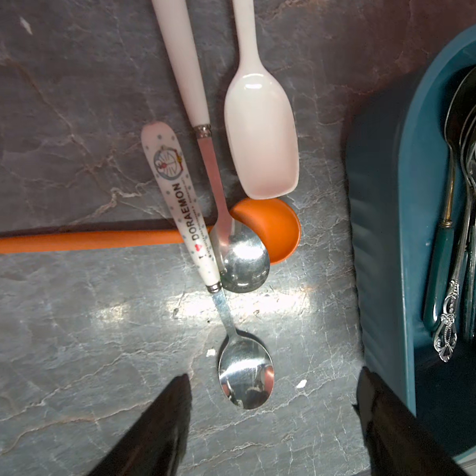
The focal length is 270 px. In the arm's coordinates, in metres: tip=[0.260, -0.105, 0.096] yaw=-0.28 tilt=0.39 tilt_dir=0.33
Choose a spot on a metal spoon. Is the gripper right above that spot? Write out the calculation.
Metal spoon: at (243, 260)
Going straight down, the gripper lands at: (236, 291)
Offset right in the picture ~ 0.003 m
Offset up in the picture ~ 0.021 m
Picture right, in the arm's axes = (cos(yaw), sin(yaw)) = (cos(-0.28), sin(-0.28)) = (0.961, -0.276)
Picture up, in the arm's axes = (-sin(yaw), cos(yaw)) = (0.276, 0.961)
Move = offset right * picture right + offset up * picture up = 0.003 * (0.961, -0.276) + 0.021 * (0.276, 0.961) = (0.009, 0.019) m
Goal = tip + move = (0.260, -0.105) + (0.009, 0.019) = (0.269, -0.086) m
Length of the move = sqrt(0.009**2 + 0.019**2) = 0.021 m
Lined up (within 0.02 m)? 0.021 >= 0.02, so no
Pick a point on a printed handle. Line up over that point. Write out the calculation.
Printed handle: at (161, 144)
Going straight down, the gripper lands at: (236, 291)
Offset right in the picture ~ -0.034 m
Offset up in the picture ~ 0.081 m
Picture right, in the arm's axes = (cos(yaw), sin(yaw)) = (cos(-0.28), sin(-0.28)) = (0.961, -0.276)
Picture up, in the arm's axes = (-sin(yaw), cos(yaw)) = (0.276, 0.961)
Move = offset right * picture right + offset up * picture up = -0.034 * (0.961, -0.276) + 0.081 * (0.276, 0.961) = (-0.010, 0.087) m
Goal = tip + move = (0.260, -0.105) + (-0.010, 0.087) = (0.250, -0.018) m
Length of the move = sqrt((-0.010)**2 + 0.087**2) = 0.088 m
Lined up to begin with (within 0.02 m)? 0.088 >= 0.02, so no
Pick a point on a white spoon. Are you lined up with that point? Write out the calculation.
White spoon: at (261, 133)
Going straight down, the gripper lands at: (236, 291)
Offset right in the picture ~ 0.016 m
Offset up in the picture ~ 0.087 m
Picture right, in the arm's axes = (cos(yaw), sin(yaw)) = (cos(-0.28), sin(-0.28)) = (0.961, -0.276)
Picture up, in the arm's axes = (-sin(yaw), cos(yaw)) = (0.276, 0.961)
Move = offset right * picture right + offset up * picture up = 0.016 * (0.961, -0.276) + 0.087 * (0.276, 0.961) = (0.039, 0.079) m
Goal = tip + move = (0.260, -0.105) + (0.039, 0.079) = (0.299, -0.026) m
Length of the move = sqrt(0.039**2 + 0.079**2) = 0.088 m
Lined up (within 0.02 m)? 0.088 >= 0.02, so no
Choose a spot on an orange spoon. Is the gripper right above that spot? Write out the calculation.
Orange spoon: at (269, 217)
Going straight down, the gripper lands at: (236, 291)
Offset right in the picture ~ 0.020 m
Offset up in the picture ~ 0.044 m
Picture right, in the arm's axes = (cos(yaw), sin(yaw)) = (cos(-0.28), sin(-0.28)) = (0.961, -0.276)
Picture up, in the arm's axes = (-sin(yaw), cos(yaw)) = (0.276, 0.961)
Move = offset right * picture right + offset up * picture up = 0.020 * (0.961, -0.276) + 0.044 * (0.276, 0.961) = (0.031, 0.037) m
Goal = tip + move = (0.260, -0.105) + (0.031, 0.037) = (0.291, -0.068) m
Length of the move = sqrt(0.031**2 + 0.037**2) = 0.048 m
Lined up (within 0.02 m)? 0.048 >= 0.02, so no
